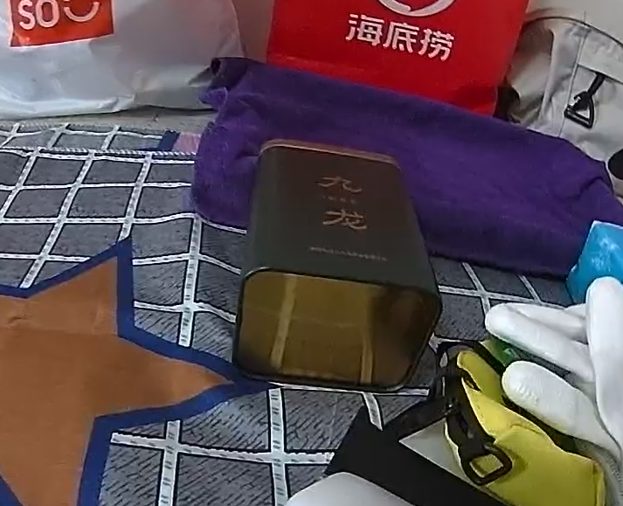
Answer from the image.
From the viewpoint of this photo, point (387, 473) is 16 centimeters away.
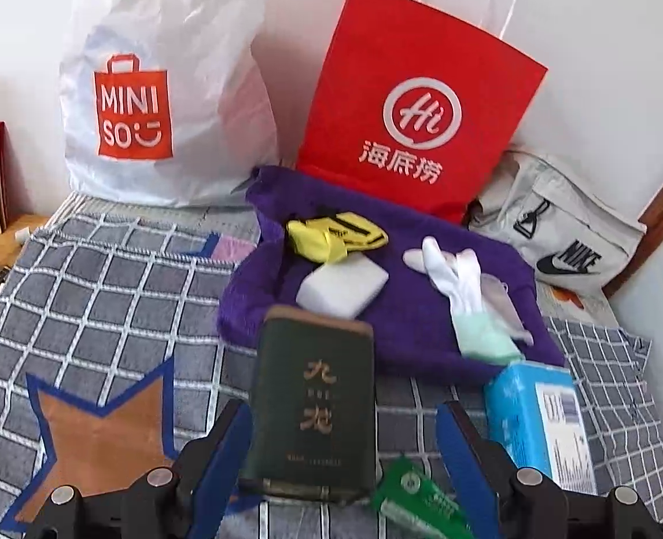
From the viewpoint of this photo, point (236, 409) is 10 centimeters away.
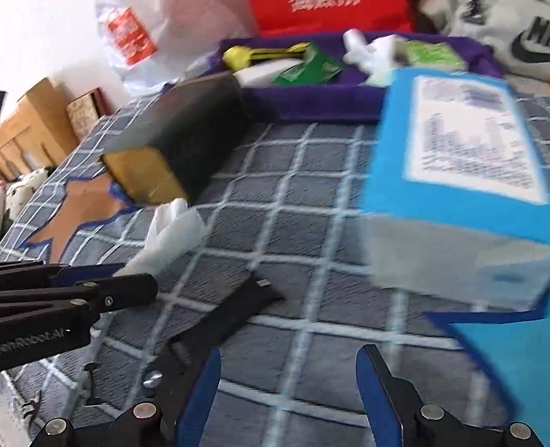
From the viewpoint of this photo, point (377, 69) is 27 centimeters away.
